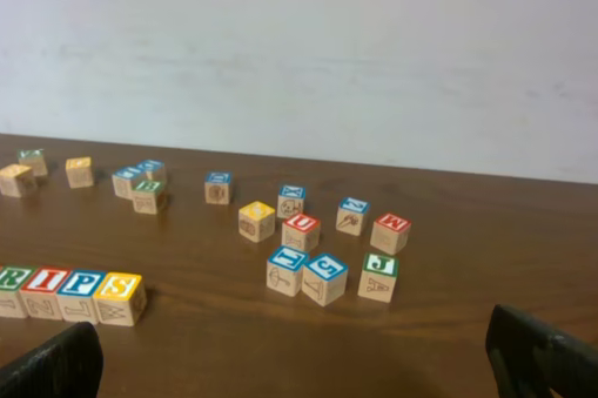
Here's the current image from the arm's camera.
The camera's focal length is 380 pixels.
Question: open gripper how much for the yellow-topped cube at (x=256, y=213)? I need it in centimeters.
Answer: 3.9

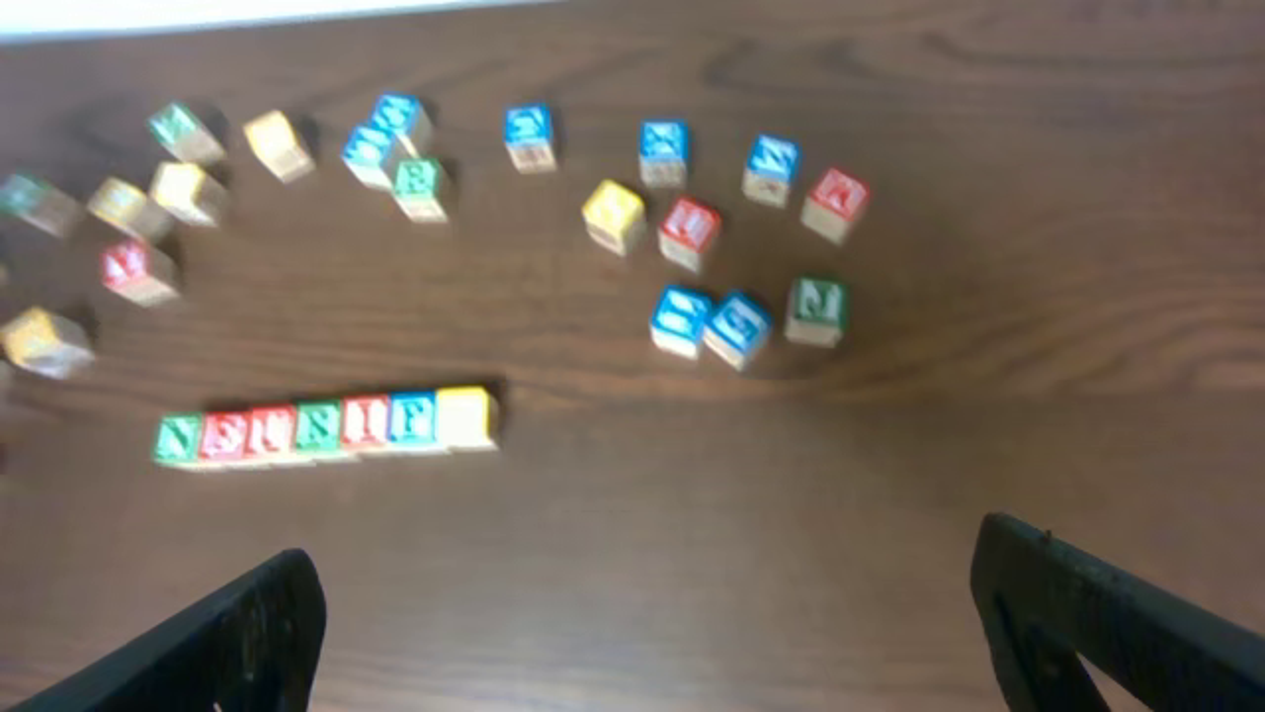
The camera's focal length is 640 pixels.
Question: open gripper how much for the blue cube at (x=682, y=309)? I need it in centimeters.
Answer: 3.0

